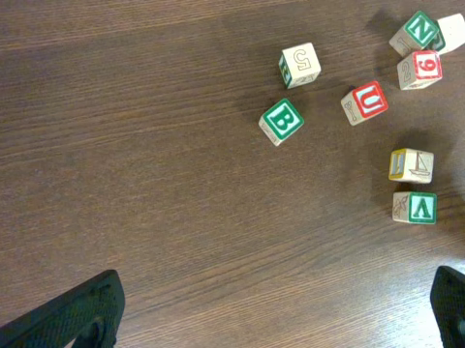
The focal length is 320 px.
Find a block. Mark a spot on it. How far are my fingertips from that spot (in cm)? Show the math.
Where the fingertips would meet: pixel (276, 285), depth ~ 9.5 cm
Block: pixel (299, 64), depth ~ 29.7 cm
Forward = object depth - fingertip depth = 29.7 - 9.5 = 20.2 cm
Right of the fingertips ~ 2.0 cm
Down from the fingertips ~ -13.8 cm
Distance = sqrt(forward**2 + right**2 + down**2) = sqrt(20.2**2 + 2.0**2 + (-13.8)**2) = 24.5 cm
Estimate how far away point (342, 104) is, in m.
0.332
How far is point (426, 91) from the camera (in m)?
0.351
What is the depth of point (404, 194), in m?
0.313
